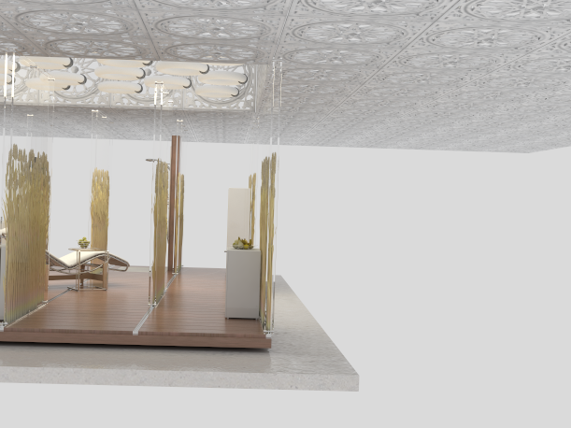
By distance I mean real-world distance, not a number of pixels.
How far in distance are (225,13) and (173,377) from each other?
3.03 m

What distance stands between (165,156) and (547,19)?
200 inches

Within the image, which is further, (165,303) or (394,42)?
(165,303)

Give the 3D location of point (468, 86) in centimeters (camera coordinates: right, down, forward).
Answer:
(230, -161, 1053)

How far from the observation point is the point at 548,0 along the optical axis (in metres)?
6.20

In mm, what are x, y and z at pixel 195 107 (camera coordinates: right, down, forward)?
(-1532, -1808, 14068)

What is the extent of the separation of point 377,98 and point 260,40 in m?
4.30

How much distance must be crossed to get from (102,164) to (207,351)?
6.37 metres

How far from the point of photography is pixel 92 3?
6574mm

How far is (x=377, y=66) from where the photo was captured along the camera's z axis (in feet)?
30.5

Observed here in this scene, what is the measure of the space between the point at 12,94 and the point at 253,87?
22.6ft

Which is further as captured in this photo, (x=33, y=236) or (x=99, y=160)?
(x=99, y=160)

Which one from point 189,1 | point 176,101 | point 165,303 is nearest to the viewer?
point 189,1

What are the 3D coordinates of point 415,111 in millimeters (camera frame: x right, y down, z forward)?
(2078, -1641, 13389)

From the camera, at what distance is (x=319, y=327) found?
9.54 meters

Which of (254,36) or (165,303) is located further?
(165,303)

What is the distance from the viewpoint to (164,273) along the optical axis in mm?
10600

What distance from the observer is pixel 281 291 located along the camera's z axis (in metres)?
13.5

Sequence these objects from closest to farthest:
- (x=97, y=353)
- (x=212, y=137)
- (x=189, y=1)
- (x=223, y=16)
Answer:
1. (x=189, y=1)
2. (x=223, y=16)
3. (x=97, y=353)
4. (x=212, y=137)

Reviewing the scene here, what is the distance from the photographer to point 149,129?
17931 mm

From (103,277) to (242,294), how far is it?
338 cm

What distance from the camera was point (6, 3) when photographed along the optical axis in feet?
21.8

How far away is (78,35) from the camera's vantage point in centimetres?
790
